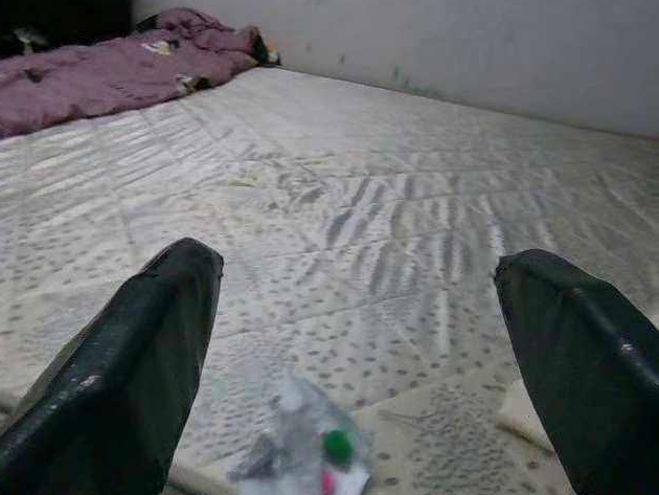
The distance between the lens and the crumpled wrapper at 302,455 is 251 mm.
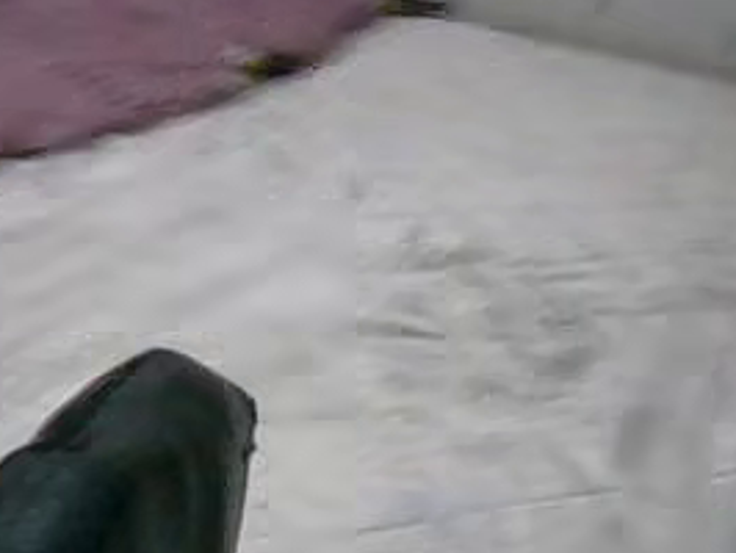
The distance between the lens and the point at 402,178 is 943 mm.
